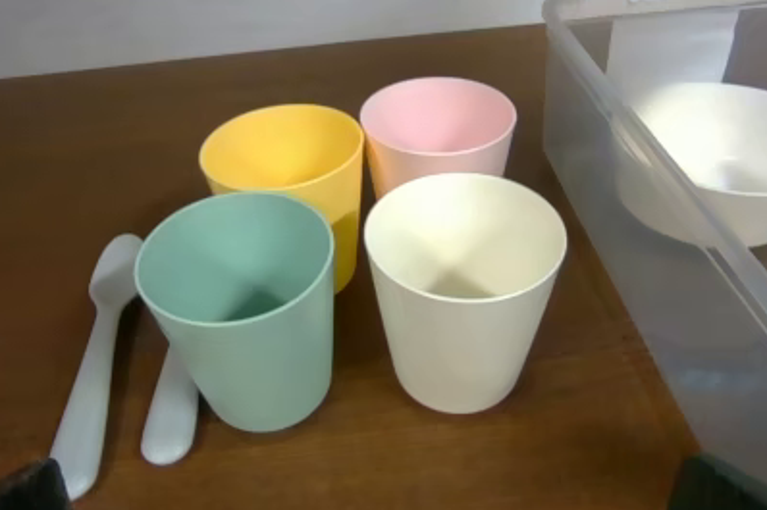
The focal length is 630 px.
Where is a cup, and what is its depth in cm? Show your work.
Location: (463, 235)
Endpoints: (409, 391), (488, 176)
Apparent size = √((488 - 409)² + (391 - 176)²) = 229 px
Actual size ≈ 9.7 cm
Distance from the camera = focal length · actual size / apparent size = 630 · 9.7 / 229 = 26.7 cm
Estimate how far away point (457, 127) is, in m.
0.337
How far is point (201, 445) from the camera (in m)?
0.271
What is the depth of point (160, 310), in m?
0.216
